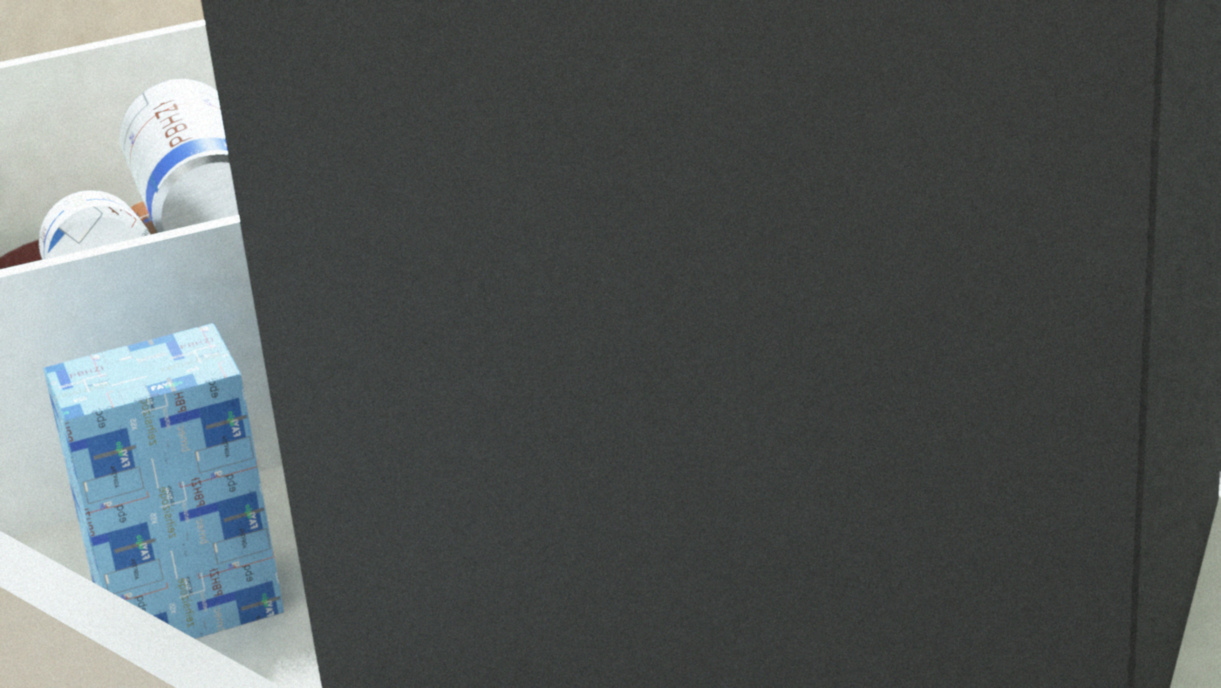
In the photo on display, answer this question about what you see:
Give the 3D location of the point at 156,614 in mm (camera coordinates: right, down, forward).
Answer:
(-248, 147, 1330)

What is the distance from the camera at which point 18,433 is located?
4.649 ft

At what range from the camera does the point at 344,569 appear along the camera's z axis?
4.021ft

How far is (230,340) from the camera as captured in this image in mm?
1437

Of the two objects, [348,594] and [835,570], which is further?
[348,594]

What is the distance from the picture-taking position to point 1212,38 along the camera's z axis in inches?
42.79

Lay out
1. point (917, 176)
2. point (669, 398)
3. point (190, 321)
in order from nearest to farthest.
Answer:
point (917, 176) < point (669, 398) < point (190, 321)

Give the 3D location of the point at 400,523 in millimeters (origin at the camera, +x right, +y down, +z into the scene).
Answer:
(-103, 88, 1196)

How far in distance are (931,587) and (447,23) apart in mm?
333

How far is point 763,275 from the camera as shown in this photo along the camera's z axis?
104.7cm

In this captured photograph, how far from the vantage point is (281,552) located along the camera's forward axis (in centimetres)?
141.3

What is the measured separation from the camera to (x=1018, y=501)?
1.062 meters

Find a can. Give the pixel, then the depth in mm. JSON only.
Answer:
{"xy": [179, 154], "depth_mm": 1466}

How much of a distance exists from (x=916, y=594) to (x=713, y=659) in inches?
4.56

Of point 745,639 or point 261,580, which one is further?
point 261,580

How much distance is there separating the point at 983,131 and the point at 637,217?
16.1 cm

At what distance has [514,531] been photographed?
1.172 metres

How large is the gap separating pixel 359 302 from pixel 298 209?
0.172 ft
